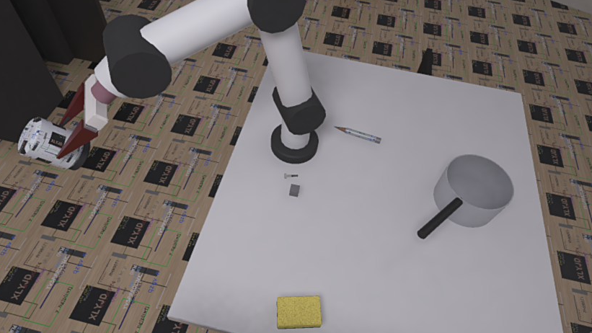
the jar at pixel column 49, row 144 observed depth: 30.0 inches
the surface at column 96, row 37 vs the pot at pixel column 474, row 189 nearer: the pot at pixel column 474, row 189
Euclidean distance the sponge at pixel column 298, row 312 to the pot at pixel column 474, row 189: 23.7 inches
